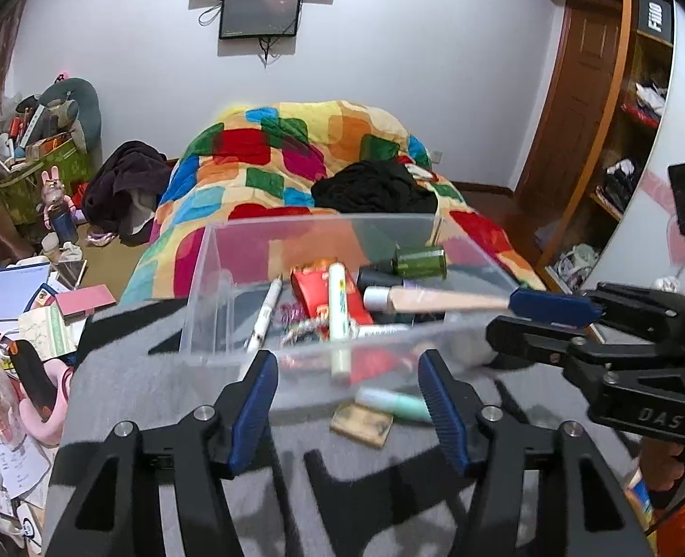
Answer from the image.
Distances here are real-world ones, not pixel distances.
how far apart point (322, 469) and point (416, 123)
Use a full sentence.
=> As the crow flies, point (322, 469) to point (416, 123) is 1.970 meters.
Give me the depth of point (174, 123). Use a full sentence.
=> The distance from the camera to point (174, 123) is 1.277 meters.
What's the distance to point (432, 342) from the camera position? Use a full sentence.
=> Point (432, 342) is at a depth of 0.183 meters.
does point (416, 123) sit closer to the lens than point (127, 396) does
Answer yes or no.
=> no
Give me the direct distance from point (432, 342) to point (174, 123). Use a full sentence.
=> The distance separating point (432, 342) and point (174, 123) is roughly 1.741 meters.
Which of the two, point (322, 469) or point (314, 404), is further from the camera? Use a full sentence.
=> From the camera's viewpoint, the farther of point (322, 469) and point (314, 404) is point (314, 404).
